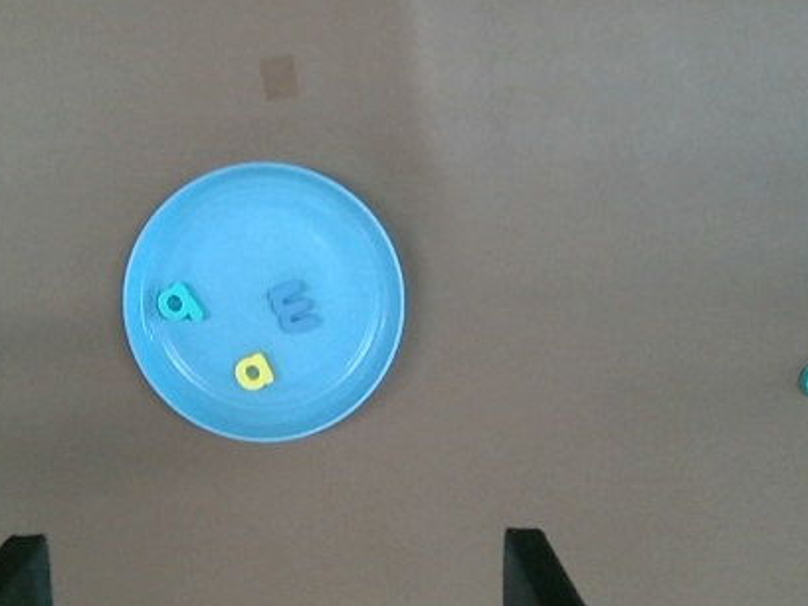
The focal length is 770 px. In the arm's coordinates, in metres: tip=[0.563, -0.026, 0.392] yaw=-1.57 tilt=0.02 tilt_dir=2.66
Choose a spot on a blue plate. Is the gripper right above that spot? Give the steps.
Blue plate: pixel (264, 278)
Spot straight below the gripper: (319, 286)
Gap right in the picture ≈ -0.040 m
Gap up in the picture ≈ 0.007 m
Picture right, in the arm's axes = (cos(yaw), sin(yaw)) = (cos(-1.57), sin(-1.57)) = (0.001, -1.000)
Picture up, in the arm's axes = (-sin(yaw), cos(yaw)) = (1.000, 0.001)
Move = gap right × picture right + gap up × picture up = -0.040 × (0.001, -1.000) + 0.007 × (1.000, 0.001) = (0.007, 0.040) m
New position = tip + move = (0.563, -0.026) + (0.007, 0.040) = (0.570, 0.014) m
Distance to move = √(0.007² + 0.040²) = 0.041 m
Lined up (within 0.02 m)? 0.041 ≥ 0.02, so no
